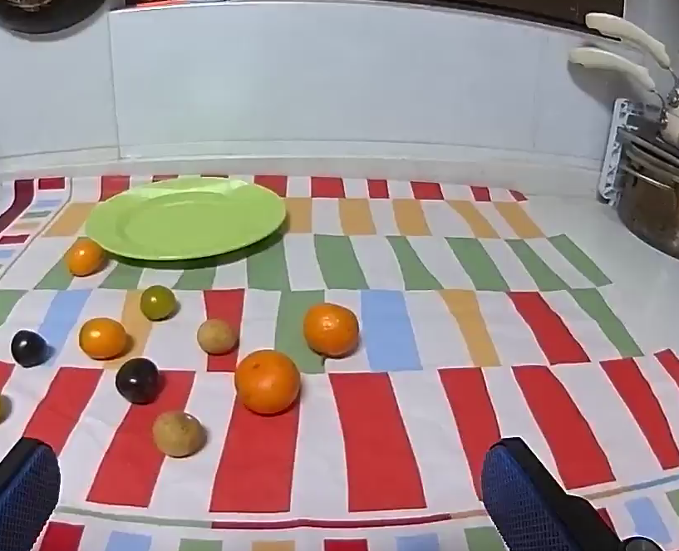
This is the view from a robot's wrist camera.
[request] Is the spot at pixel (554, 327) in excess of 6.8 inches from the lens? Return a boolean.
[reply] True
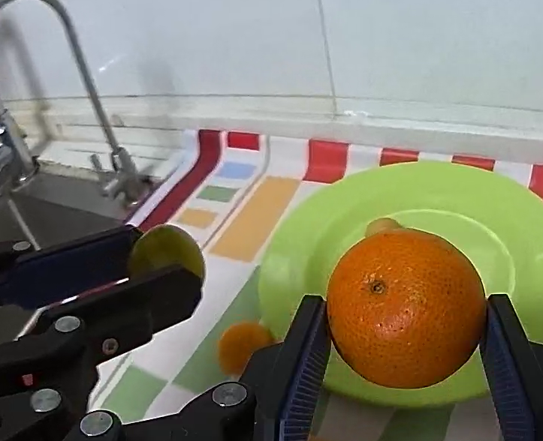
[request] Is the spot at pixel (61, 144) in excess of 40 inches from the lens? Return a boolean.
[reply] False
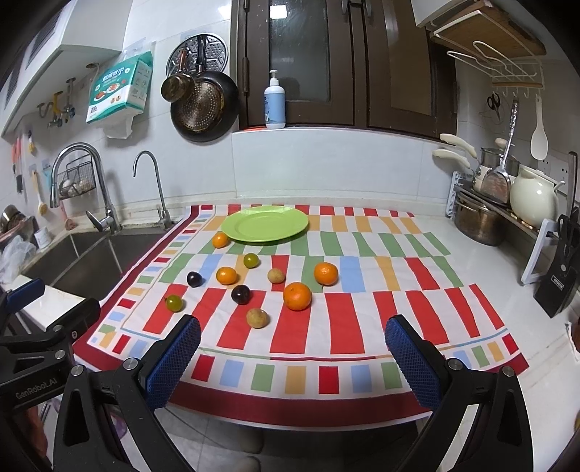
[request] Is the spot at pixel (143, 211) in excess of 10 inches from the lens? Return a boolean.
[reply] True
